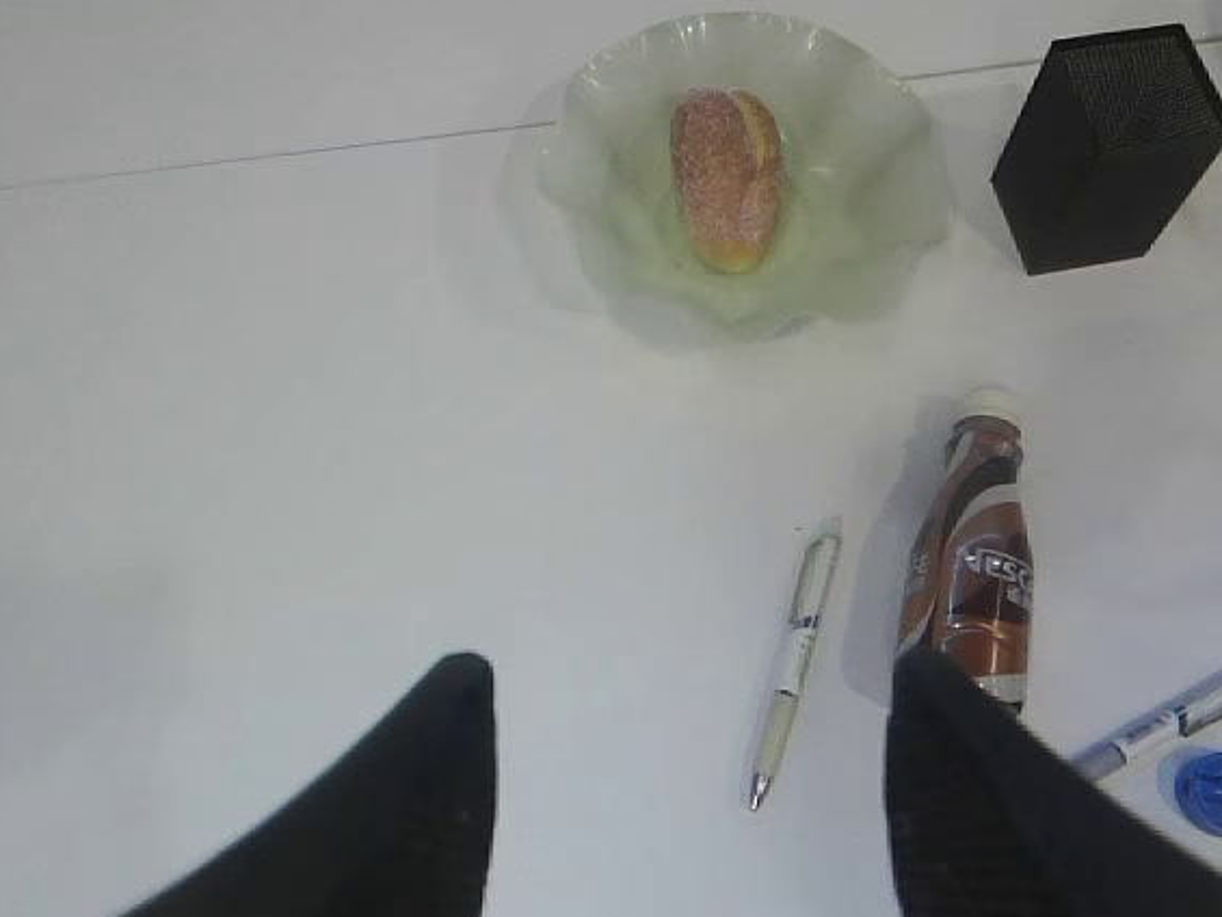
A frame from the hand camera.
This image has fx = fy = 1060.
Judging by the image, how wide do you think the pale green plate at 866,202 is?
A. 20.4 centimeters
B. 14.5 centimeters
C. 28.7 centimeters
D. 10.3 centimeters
A.

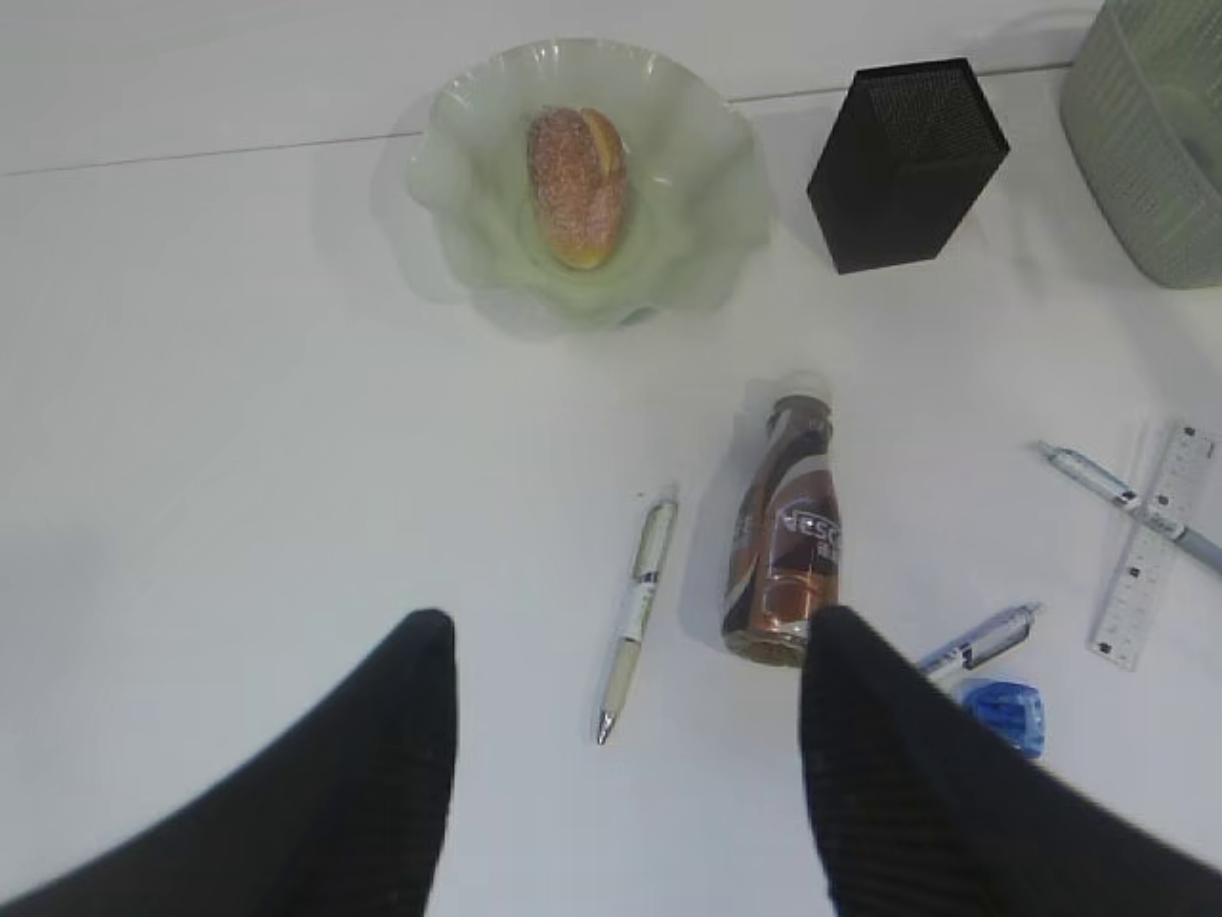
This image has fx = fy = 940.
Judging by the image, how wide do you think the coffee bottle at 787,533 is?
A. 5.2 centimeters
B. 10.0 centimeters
A.

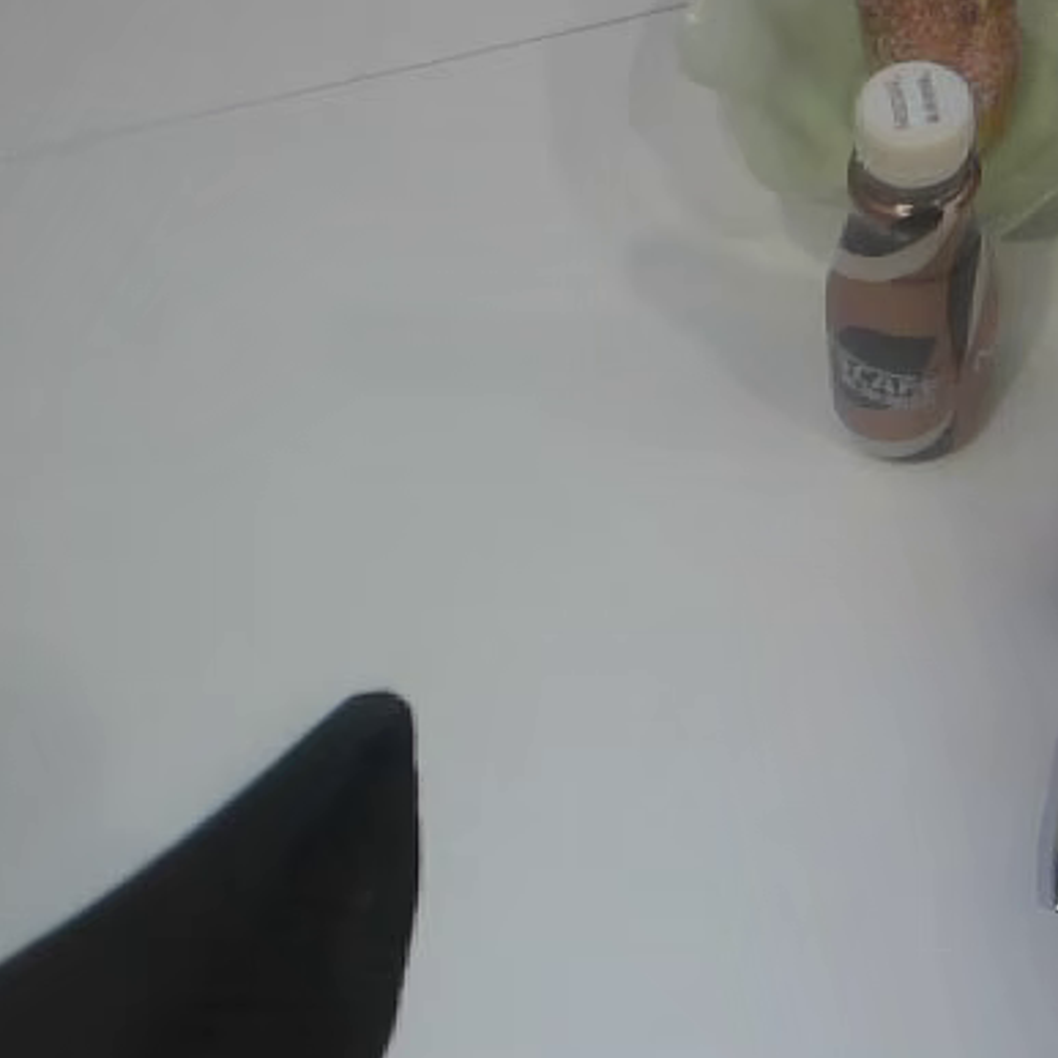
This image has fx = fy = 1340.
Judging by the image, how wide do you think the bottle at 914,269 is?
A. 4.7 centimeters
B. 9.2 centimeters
A.

